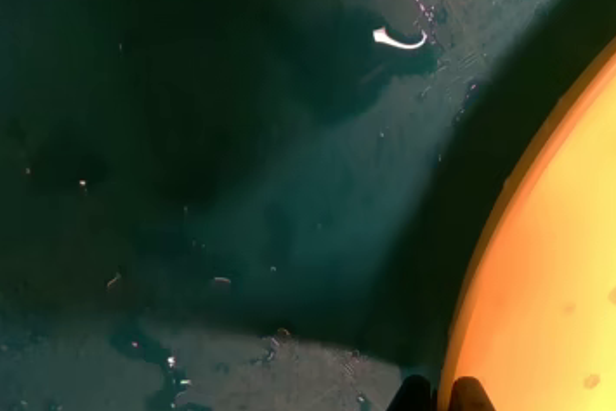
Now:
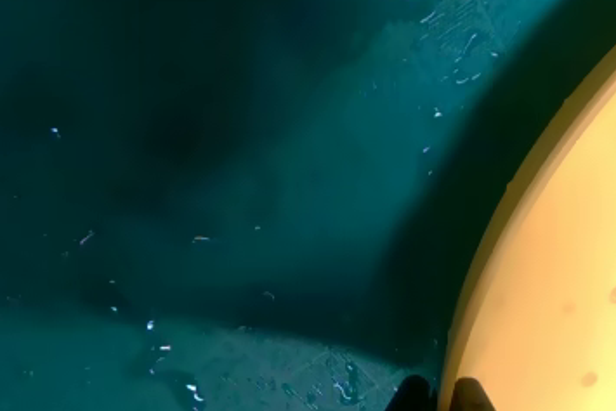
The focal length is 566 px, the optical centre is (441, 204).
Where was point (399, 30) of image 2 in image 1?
[405, 83]
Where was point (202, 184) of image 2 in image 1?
[220, 229]
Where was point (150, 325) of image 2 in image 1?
[171, 361]
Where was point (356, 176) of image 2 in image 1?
[365, 218]
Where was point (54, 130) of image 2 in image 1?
[81, 183]
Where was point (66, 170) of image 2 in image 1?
[95, 219]
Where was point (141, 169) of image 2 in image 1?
[164, 216]
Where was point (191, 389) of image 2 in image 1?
out of view
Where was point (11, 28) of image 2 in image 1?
[47, 91]
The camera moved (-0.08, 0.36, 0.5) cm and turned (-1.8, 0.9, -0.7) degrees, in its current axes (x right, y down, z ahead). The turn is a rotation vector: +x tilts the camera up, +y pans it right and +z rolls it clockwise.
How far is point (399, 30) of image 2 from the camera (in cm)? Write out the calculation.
Same point in image 1: (405, 83)
Lens distortion: small
With the camera's turn undone = (405, 83) rotated by (1.8, -0.9, 0.7) degrees = (397, 64)
Disparity in y = 64 - 30 = 34 px
Pixels from centre = 64 - 204 = -140 px
Depth = (focal length × move down - pixels from centre × move ahead) / disparity = (566 × 0.36 - (-140) × 0.5) / 34 = (203.76 - (-70)) / 34 = 273.76 / 34 = 8.1 cm
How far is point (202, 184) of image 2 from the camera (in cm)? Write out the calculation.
Same point in image 1: (220, 229)
Lens distortion: small
With the camera's turn undone = (220, 229) rotated by (1.8, -0.9, 0.7) degrees = (210, 209)
Disparity in y = 209 - 184 = 25 px
Pixels from centre = 209 - 204 = 5 px
Depth = (focal length × move down - pixels from centre × move ahead) / disparity = (566 × 0.36 - 5 × 0.5) / 25 = (203.76 - 2.5) / 25 = 201.26 / 25 = 8.1 cm
